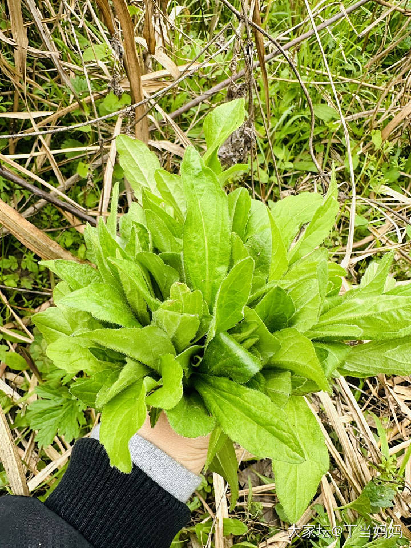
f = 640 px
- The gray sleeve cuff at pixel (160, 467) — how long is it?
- about 8.6 cm
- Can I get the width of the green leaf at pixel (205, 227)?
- about 2.9 cm
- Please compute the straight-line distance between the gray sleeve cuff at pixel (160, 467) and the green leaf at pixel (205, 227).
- about 18.4 cm
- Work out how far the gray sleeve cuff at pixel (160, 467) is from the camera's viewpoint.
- about 47.2 cm
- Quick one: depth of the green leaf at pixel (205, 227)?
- about 41.2 cm
